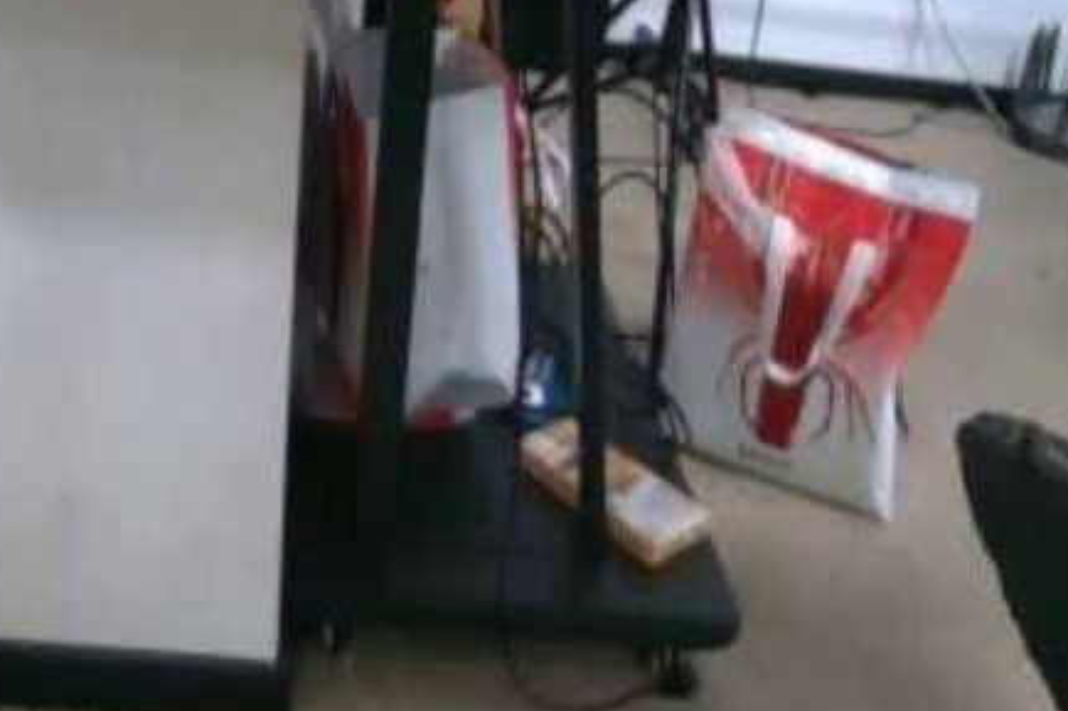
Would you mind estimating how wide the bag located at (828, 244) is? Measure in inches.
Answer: 10.1
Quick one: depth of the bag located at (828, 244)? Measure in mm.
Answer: 1311
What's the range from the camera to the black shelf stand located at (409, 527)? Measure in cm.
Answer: 111.9
